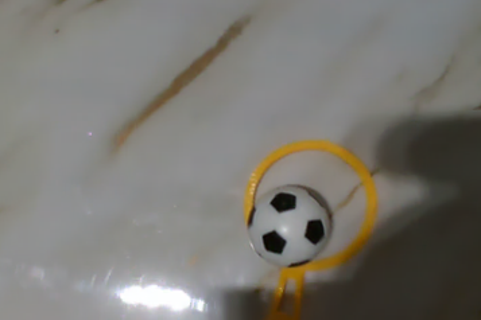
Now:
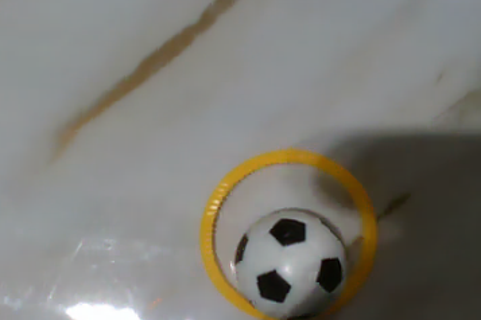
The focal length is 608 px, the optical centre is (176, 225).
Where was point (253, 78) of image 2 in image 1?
[271, 84]
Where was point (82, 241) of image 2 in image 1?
[140, 219]
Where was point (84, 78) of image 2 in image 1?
[137, 92]
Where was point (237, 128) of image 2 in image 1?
[259, 125]
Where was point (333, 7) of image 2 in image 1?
[334, 23]
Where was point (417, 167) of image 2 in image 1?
[407, 149]
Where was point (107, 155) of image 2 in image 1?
[157, 151]
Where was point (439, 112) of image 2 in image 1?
[424, 103]
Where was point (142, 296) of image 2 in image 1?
[188, 261]
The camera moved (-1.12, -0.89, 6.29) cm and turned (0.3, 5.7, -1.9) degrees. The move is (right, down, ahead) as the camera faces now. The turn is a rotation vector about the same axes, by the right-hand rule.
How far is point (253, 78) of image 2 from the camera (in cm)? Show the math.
Match in image 1: (271, 84)
Lens distortion: small
Without the rotation = (271, 84) rotated by (-0.3, -5.7, 1.9) degrees = (214, 91)
Parallax in x = 214 - 253 = -39 px
Pixels from centre = 214 - 176 = 38 px
Depth = (focal length * move right - pixels from centre * move ahead) / parallax = (608 * (-1.12) - 38 * 6.29) / (-39) = (-680.96 - 239.02) / (-39) = -919.98 / (-39) = 23.6 cm
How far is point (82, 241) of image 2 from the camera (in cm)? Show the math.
Match in image 1: (140, 219)
Lens distortion: small
Without the rotation = (140, 219) rotated by (-0.3, -5.7, 1.9) degrees = (79, 220)
Parallax in y = 220 - 241 = -21 px
Pixels from centre = 220 - 225 = -5 px
Depth = (focal length * move down - pixels from centre * move ahead) / parallax = (608 * (-0.89) - (-5) * 6.29) / (-21) = (-541.12 - (-31.45)) / (-21) = -509.67 / (-21) = 24.3 cm
